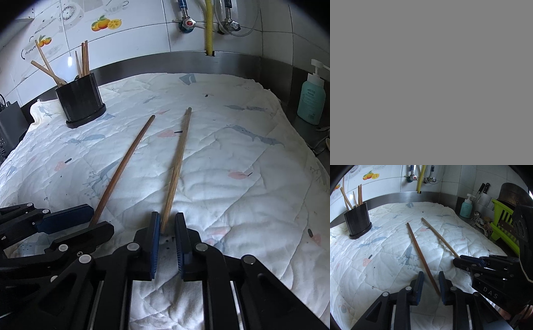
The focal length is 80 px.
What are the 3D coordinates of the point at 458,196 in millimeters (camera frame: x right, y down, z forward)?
(192, -405, 421)

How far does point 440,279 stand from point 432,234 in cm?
13.9

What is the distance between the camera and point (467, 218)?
1.402ft

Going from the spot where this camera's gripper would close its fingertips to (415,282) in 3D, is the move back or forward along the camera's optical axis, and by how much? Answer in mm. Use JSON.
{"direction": "back", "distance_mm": 37}

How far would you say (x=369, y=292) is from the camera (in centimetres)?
8.7

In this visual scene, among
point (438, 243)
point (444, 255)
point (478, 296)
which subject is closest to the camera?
point (478, 296)

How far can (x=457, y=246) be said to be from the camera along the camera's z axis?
18.7cm

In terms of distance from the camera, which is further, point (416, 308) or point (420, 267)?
point (420, 267)

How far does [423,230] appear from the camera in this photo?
225mm

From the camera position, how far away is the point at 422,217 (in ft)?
1.003

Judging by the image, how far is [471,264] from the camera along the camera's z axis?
11.2 cm

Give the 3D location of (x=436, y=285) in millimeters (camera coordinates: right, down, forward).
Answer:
(8, 50, 115)

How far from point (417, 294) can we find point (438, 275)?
2.50 inches

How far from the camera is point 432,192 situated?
17.27 inches

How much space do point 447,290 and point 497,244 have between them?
0.347 meters

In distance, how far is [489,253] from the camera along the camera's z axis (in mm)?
188

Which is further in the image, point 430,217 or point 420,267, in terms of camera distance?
point 430,217

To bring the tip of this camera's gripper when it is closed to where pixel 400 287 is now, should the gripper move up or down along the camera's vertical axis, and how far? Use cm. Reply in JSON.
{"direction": "down", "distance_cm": 1.8}

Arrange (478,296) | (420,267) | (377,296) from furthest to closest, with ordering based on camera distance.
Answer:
(420,267)
(377,296)
(478,296)

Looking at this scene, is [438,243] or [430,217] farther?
[430,217]

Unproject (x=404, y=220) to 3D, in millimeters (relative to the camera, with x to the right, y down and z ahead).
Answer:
(-105, -126, 271)

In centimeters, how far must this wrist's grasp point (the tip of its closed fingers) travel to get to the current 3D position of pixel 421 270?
1.8

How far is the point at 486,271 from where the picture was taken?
0.077 m

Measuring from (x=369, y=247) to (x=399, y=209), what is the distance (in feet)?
0.989

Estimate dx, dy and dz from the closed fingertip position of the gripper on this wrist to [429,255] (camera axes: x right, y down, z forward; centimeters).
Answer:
(-0.5, -2.9, 2.5)

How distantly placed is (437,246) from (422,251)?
0.128 ft

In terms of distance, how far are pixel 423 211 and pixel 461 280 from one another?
1.239ft
